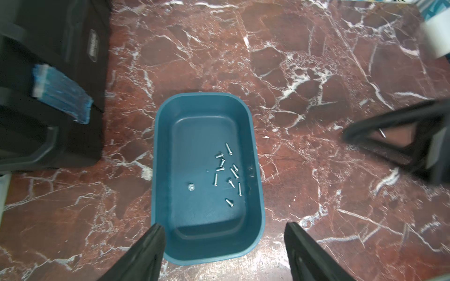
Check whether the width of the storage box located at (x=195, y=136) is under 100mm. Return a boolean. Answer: False
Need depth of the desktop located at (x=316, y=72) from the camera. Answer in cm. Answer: I'd say 41.2cm.
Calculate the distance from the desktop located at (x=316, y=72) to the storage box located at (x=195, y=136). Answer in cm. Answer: Around 35.2cm.
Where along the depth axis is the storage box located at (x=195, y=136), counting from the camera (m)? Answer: Estimated at 0.322m.
